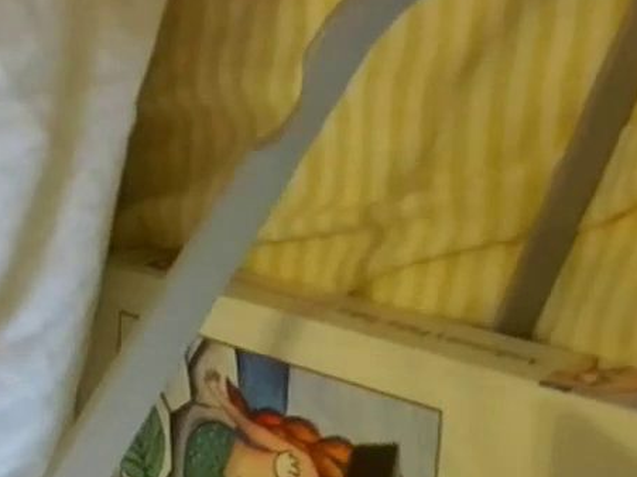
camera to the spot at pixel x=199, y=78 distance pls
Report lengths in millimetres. 275
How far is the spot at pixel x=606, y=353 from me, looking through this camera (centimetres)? 21.4
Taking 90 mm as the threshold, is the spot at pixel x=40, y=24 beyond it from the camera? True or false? true
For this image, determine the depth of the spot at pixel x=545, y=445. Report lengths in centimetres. 20.1
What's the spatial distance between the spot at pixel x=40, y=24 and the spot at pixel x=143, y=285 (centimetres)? 8.7
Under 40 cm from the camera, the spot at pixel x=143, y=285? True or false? true
